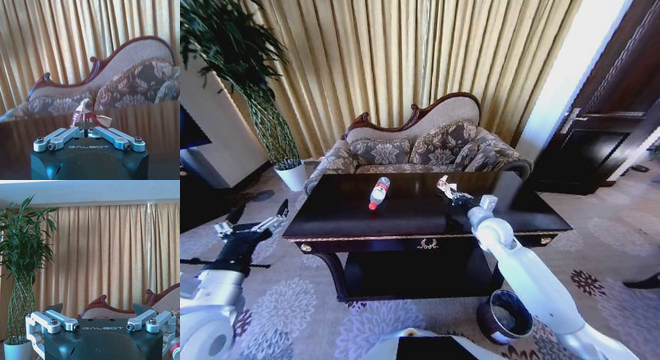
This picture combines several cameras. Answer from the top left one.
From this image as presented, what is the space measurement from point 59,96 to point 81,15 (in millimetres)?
1205

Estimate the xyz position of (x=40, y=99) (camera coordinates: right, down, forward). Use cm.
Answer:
(-52.1, 10.0, 148.8)

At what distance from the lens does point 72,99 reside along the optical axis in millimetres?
1473

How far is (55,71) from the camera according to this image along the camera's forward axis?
2.223 meters

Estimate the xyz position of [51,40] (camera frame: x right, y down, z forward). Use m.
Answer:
(-0.570, -0.731, 2.114)

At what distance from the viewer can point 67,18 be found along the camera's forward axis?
2.032m

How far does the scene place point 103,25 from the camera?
2027 mm

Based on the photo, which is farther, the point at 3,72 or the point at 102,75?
the point at 3,72

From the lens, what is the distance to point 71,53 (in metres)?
2.134

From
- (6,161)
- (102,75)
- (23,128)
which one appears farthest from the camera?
(102,75)

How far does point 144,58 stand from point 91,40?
85.6cm

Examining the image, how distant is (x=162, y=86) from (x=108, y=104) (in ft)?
1.508

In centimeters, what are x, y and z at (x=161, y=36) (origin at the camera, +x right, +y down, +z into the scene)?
(95.5, -71.0, 204.6)

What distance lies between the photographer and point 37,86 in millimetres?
1709

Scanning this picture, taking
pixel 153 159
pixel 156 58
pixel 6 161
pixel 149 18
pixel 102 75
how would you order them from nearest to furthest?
pixel 153 159, pixel 6 161, pixel 156 58, pixel 102 75, pixel 149 18

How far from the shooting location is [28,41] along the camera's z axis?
214.1 cm

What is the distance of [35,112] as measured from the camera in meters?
1.442

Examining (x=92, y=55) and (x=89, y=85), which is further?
(x=92, y=55)

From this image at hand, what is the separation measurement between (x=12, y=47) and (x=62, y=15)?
3.036 ft

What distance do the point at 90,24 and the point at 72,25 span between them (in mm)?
253

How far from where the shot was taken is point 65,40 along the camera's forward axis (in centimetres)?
209.3

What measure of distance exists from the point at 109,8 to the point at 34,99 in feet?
5.066

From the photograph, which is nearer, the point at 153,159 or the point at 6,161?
the point at 153,159
